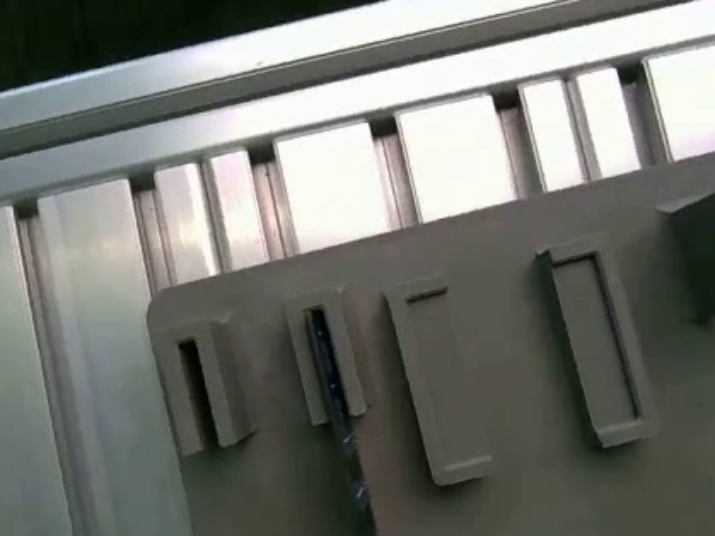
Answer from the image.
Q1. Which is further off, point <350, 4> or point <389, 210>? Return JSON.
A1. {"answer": "point <350, 4>"}

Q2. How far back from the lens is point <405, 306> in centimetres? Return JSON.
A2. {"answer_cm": 19.4}

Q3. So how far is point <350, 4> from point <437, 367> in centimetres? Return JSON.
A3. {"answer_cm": 97.6}

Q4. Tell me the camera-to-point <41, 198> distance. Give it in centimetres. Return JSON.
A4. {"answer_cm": 21.4}

